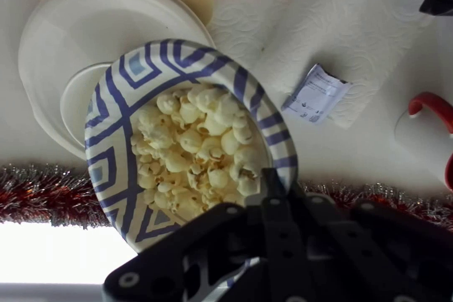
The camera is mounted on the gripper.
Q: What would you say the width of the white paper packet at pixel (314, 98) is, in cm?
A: 6.7
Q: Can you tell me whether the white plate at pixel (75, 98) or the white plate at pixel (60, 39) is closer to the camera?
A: white plate at pixel (75, 98)
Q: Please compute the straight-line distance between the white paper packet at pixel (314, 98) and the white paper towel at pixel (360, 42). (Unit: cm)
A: 8.1
